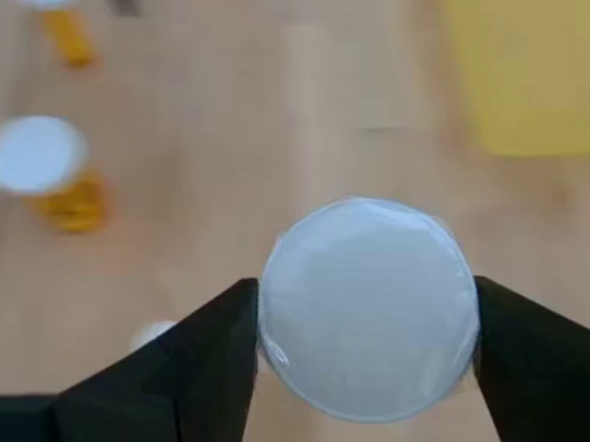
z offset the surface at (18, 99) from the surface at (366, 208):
237 millimetres
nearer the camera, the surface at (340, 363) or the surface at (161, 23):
the surface at (340, 363)
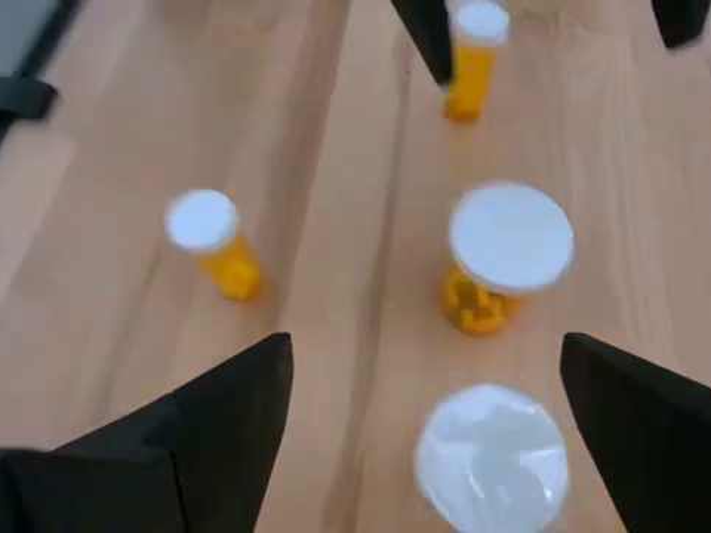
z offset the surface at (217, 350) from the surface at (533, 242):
55 millimetres
